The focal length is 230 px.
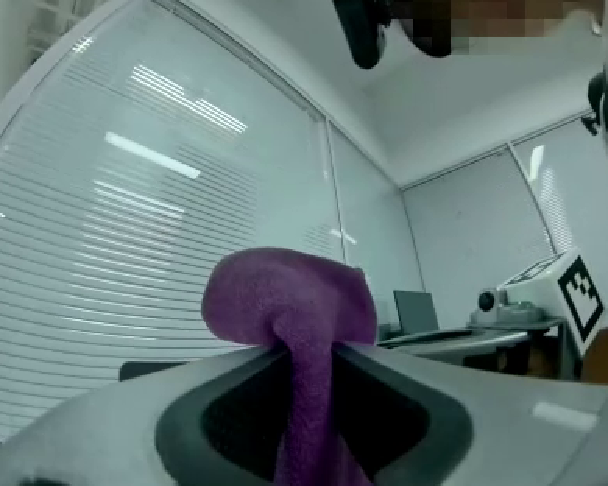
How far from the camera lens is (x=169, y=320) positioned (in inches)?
19.56

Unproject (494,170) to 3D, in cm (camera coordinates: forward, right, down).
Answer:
(168.3, 169.7, -63.0)

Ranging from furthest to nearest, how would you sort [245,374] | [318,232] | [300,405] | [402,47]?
[402,47], [318,232], [300,405], [245,374]

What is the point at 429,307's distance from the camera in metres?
1.41

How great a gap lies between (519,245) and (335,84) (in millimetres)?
2071

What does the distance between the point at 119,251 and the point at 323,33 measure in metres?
2.67

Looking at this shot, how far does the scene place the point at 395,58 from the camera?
2.21 m

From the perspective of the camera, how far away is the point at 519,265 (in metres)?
1.47

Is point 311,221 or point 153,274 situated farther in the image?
point 311,221

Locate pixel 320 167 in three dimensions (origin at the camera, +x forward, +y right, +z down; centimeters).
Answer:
(123.2, 8.8, -41.1)

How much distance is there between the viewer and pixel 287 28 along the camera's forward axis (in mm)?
1438

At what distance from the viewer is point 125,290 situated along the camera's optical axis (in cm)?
44.2

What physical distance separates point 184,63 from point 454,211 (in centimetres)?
221.8

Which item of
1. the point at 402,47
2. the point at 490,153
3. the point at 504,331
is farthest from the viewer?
the point at 402,47

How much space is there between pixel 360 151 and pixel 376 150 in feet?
1.26

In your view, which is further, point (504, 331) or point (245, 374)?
point (504, 331)

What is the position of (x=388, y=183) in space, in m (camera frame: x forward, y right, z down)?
(2.059, 0.787, -0.554)

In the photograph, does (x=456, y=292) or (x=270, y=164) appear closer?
(x=270, y=164)

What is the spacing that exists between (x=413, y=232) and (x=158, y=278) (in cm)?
214.7

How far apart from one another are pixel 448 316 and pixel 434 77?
2568 mm

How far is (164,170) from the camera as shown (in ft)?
1.91

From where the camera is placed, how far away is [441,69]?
205.5cm

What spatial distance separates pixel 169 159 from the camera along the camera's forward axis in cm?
60.0
